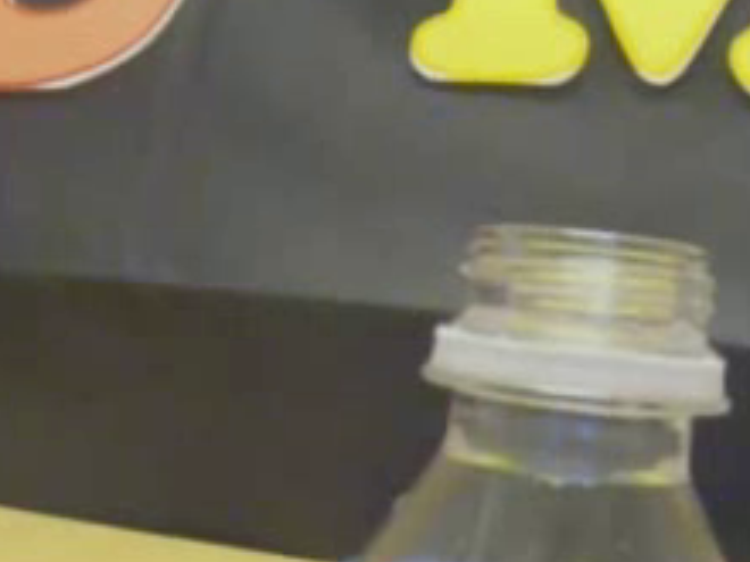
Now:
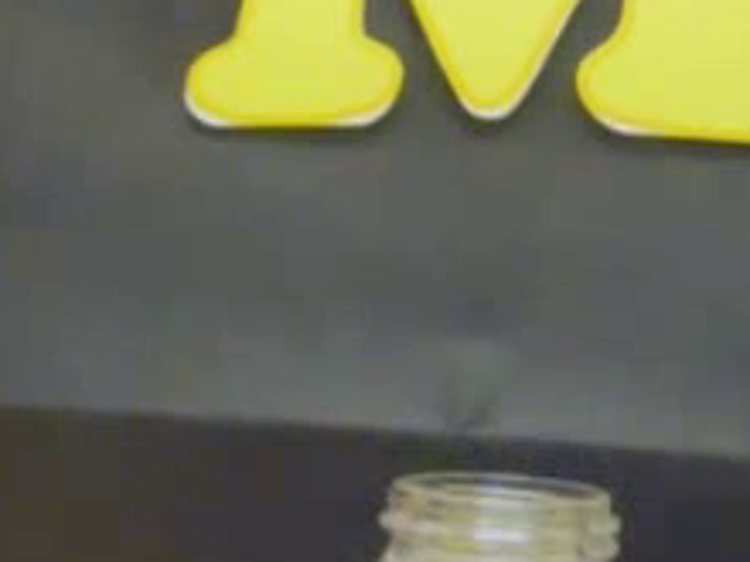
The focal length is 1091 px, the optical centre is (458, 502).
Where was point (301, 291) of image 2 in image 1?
[503, 216]
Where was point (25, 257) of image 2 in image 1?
[273, 180]
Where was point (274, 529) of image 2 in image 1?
hidden
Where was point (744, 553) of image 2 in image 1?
out of view
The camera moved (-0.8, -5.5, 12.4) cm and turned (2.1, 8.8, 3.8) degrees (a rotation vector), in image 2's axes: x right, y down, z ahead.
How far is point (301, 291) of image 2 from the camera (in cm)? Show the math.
Same point in image 1: (503, 216)
Lens distortion: too large to triangulate
Depth by eye ≈ 53.5 cm
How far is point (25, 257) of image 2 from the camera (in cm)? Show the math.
Same point in image 1: (273, 180)
Lens distortion: too large to triangulate
Depth by eye ≈ 55.4 cm
